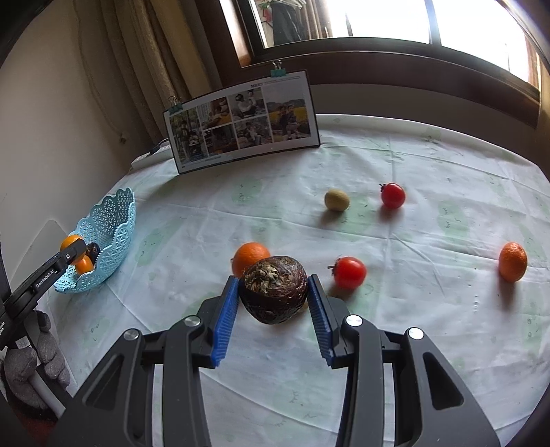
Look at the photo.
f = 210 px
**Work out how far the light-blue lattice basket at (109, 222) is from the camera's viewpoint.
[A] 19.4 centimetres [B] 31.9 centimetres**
B

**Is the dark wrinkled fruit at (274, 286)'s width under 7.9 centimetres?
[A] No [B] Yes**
B

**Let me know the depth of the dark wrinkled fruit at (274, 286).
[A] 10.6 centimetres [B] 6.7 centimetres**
A

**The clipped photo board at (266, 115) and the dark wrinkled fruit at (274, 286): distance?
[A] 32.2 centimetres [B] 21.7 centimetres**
A

